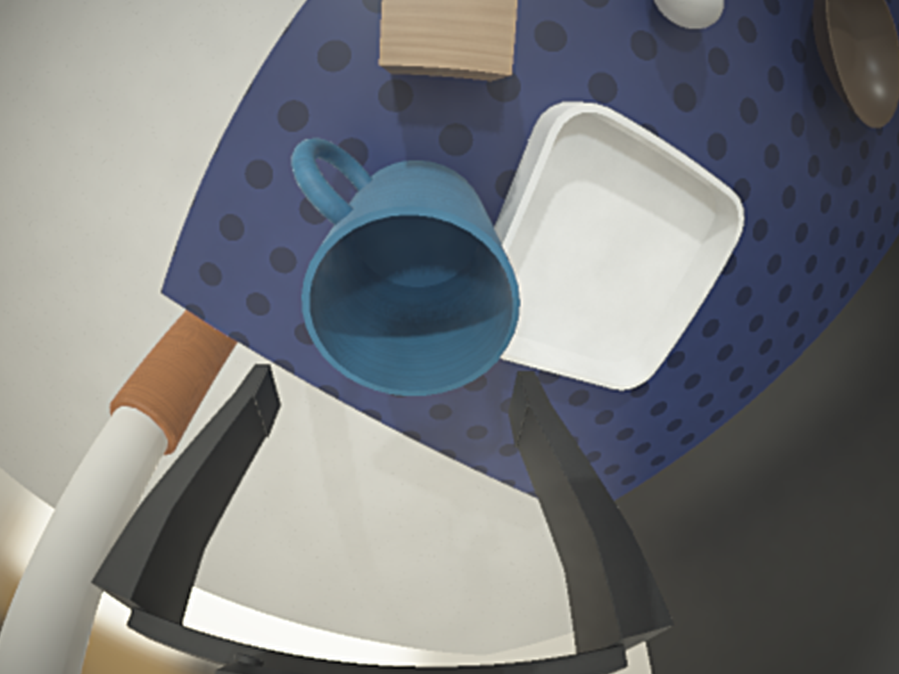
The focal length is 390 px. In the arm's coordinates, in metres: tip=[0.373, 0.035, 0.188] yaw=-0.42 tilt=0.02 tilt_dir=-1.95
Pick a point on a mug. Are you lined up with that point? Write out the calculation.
Mug: pixel (405, 275)
Spot straight below the gripper: (407, 250)
Offset right in the picture ~ -0.002 m
Offset up in the picture ~ -0.017 m
Picture right, in the arm's axes = (cos(yaw), sin(yaw)) = (cos(-0.42), sin(-0.42)) = (0.913, -0.408)
Picture up, in the arm's axes = (-sin(yaw), cos(yaw)) = (0.408, 0.913)
Move = offset right * picture right + offset up * picture up = -0.002 * (0.913, -0.408) + (-0.017) * (0.408, 0.913) = (-0.009, -0.015) m
Target = tip + move = (0.373, 0.035) + (-0.009, -0.015) = (0.364, 0.020) m
Distance to move = sqrt((-0.009)**2 + (-0.015)**2) = 0.017 m
Lined up (within 0.02 m)? 0.017 < 0.02, so yes
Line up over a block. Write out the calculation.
Block: pixel (448, 15)
Spot straight below the gripper: (407, 250)
Offset right in the picture ~ 0.018 m
Offset up in the picture ~ 0.132 m
Picture right, in the arm's axes = (cos(yaw), sin(yaw)) = (cos(-0.42), sin(-0.42)) = (0.913, -0.408)
Picture up, in the arm's axes = (-sin(yaw), cos(yaw)) = (0.408, 0.913)
Move = offset right * picture right + offset up * picture up = 0.018 * (0.913, -0.408) + 0.132 * (0.408, 0.913) = (0.070, 0.113) m
Target = tip + move = (0.373, 0.035) + (0.070, 0.113) = (0.443, 0.148) m
Distance to move = sqrt(0.070**2 + 0.113**2) = 0.133 m
Lined up to begin with (within 0.02 m)? 0.133 >= 0.02, so no
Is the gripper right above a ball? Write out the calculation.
Ball: pixel (678, 2)
Spot straight below the gripper: (407, 250)
Offset right in the picture ~ 0.141 m
Offset up in the picture ~ 0.172 m
Picture right, in the arm's axes = (cos(yaw), sin(yaw)) = (cos(-0.42), sin(-0.42)) = (0.913, -0.408)
Picture up, in the arm's axes = (-sin(yaw), cos(yaw)) = (0.408, 0.913)
Move = offset right * picture right + offset up * picture up = 0.141 * (0.913, -0.408) + 0.172 * (0.408, 0.913) = (0.199, 0.100) m
Target = tip + move = (0.373, 0.035) + (0.199, 0.100) = (0.572, 0.135) m
Distance to move = sqrt(0.199**2 + 0.100**2) = 0.223 m
Lined up (within 0.02 m)? 0.223 >= 0.02, so no
